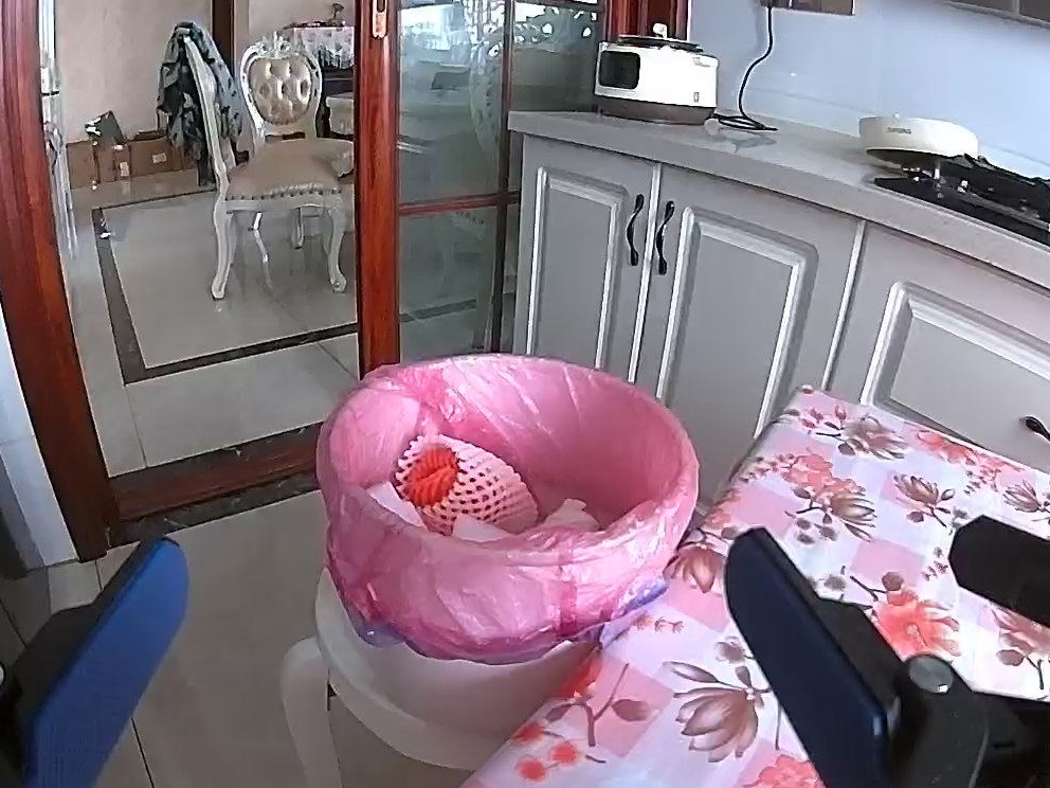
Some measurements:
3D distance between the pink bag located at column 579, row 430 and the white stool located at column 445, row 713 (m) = 0.246
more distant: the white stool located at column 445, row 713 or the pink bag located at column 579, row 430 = pink bag
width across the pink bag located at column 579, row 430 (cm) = 22.1
